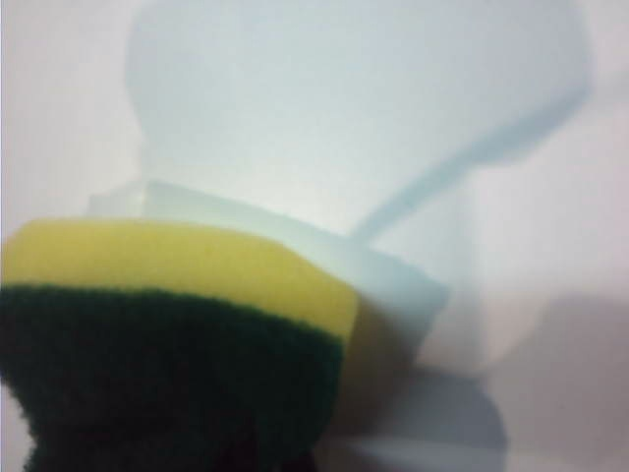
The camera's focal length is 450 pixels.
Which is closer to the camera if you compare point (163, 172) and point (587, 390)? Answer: point (587, 390)
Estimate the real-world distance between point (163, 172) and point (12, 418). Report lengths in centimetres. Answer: 12.1 cm
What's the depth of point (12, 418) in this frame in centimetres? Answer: 15.4 cm
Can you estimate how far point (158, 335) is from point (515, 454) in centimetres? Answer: 6.9 cm
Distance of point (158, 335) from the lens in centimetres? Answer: 8.6 cm
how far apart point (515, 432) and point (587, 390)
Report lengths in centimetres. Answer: 1.5 cm
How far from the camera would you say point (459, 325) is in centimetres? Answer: 7.7 cm
